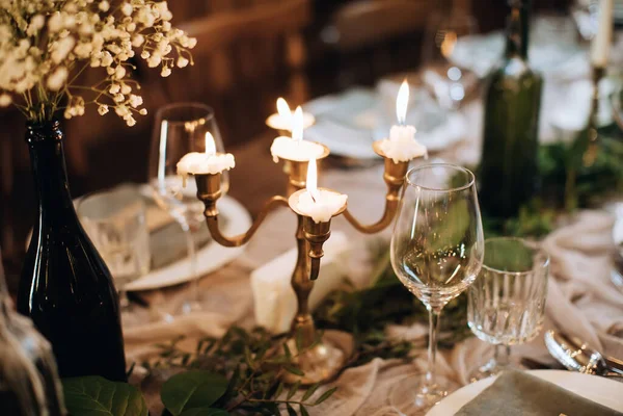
(1) Range to the white plate at x=205, y=254 in mm?
Solution: ~1222 millimeters
(2) Determine the distance from the glass tumbler at x=508, y=299 to the wine glass at x=171, y=186. [mm]
Solution: ~379 millimeters
(3) Give the depth of the glass tumbler at x=508, y=299 relative to the camera. [mm]
Solution: ~996 millimeters
(4) Give me the range from the camera to the empty wine glass at x=435, y=261. [mm]
Solution: ~898 millimeters
(5) Distance from camera: which is greater, pixel x=54, y=202 or the wine glass at x=171, y=186?
Solution: the wine glass at x=171, y=186
(6) distance camera pixel x=64, y=267
[mm]
Solution: ~903 millimeters
